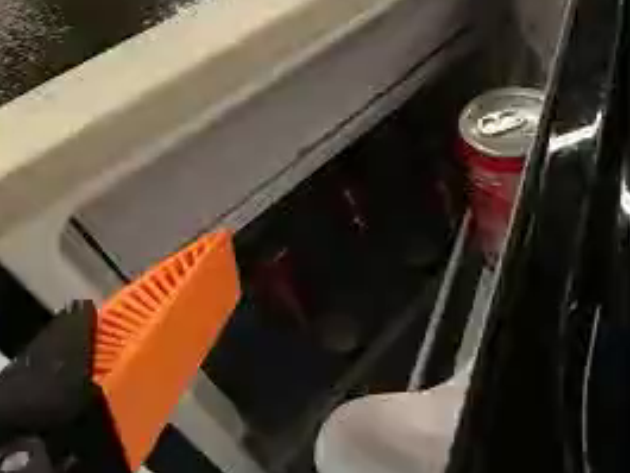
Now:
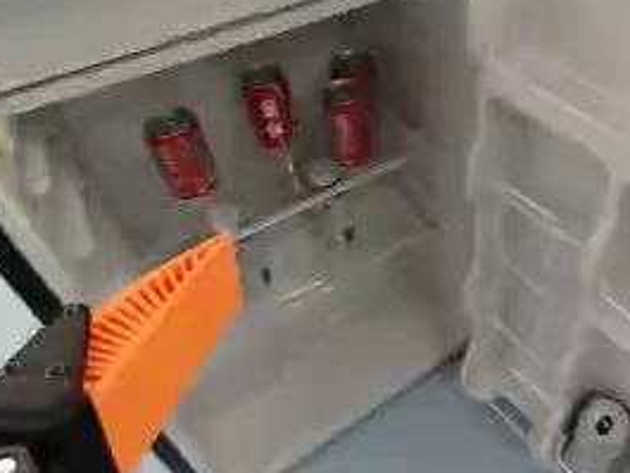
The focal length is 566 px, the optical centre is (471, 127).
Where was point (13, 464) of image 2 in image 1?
on the gripper
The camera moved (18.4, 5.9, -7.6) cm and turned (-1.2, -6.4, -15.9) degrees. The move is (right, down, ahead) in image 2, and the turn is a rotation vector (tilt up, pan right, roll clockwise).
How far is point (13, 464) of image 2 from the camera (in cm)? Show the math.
Match in image 1: it moves with the camera, so can't triangulate
Depth by eye ≈ 9.8 cm
